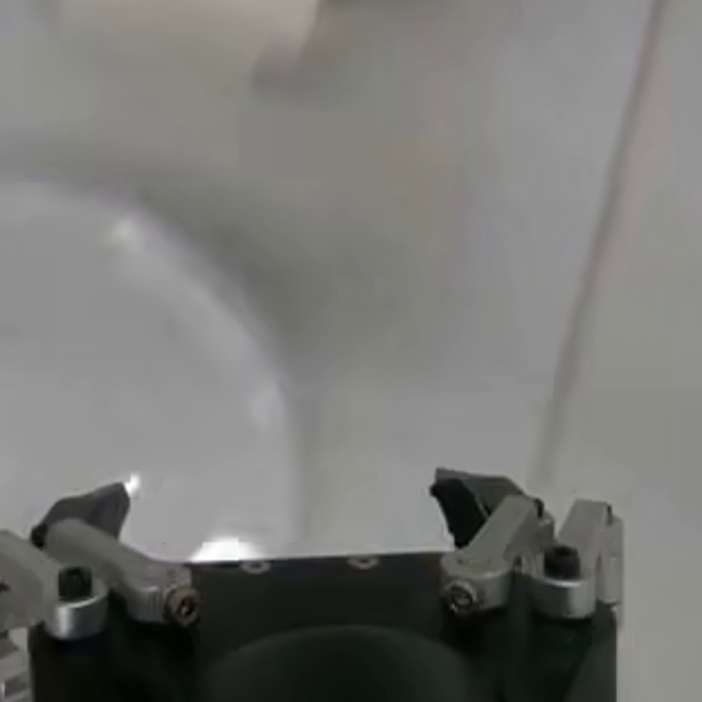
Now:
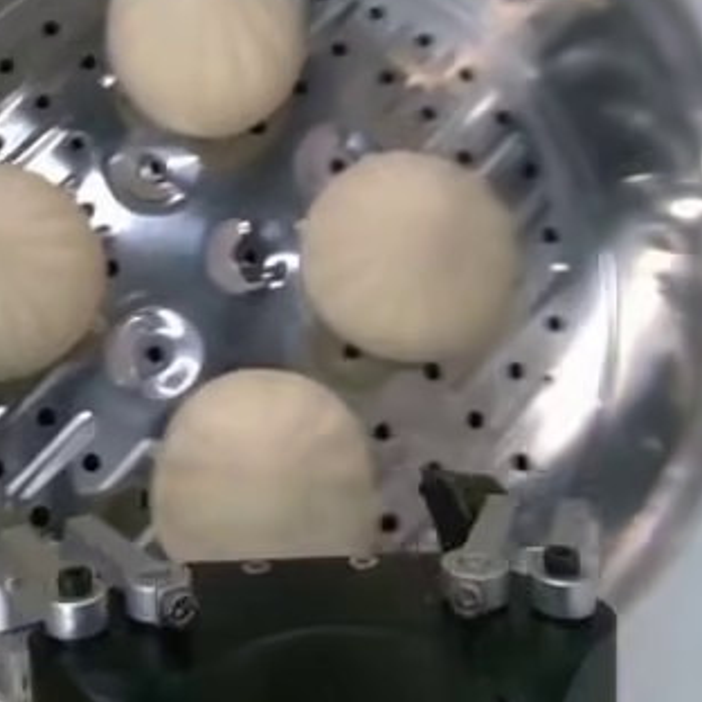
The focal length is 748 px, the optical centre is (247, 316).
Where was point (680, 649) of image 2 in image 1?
[501, 250]
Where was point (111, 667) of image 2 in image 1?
on the gripper
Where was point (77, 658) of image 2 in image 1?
on the gripper
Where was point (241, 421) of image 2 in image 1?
out of view
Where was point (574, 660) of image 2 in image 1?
on the gripper
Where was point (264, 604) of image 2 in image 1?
on the gripper
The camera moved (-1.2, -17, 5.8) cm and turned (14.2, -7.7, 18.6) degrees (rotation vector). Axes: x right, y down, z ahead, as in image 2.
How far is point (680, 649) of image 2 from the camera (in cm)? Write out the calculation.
In image 1: (501, 250)
Lens distortion: small
Corrected for the turn = (501, 250) rotated by (-14.2, 7.7, -18.6) degrees = (610, 336)
Parallax in y = 336 - 649 = -313 px
Pixels from centre = 336 - 316 = 20 px
Depth = (focal length × move down - pixels from centre × move ahead) / parallax = (748 × (-17) - 20 × 5.8) / (-313) = (-12716 - 116) / (-313) = -12832 / (-313) = 41.0 cm
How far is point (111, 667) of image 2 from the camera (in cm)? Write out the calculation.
In image 1: it moves with the camera, so can't triangulate
Estimated depth ≈ 13.1 cm
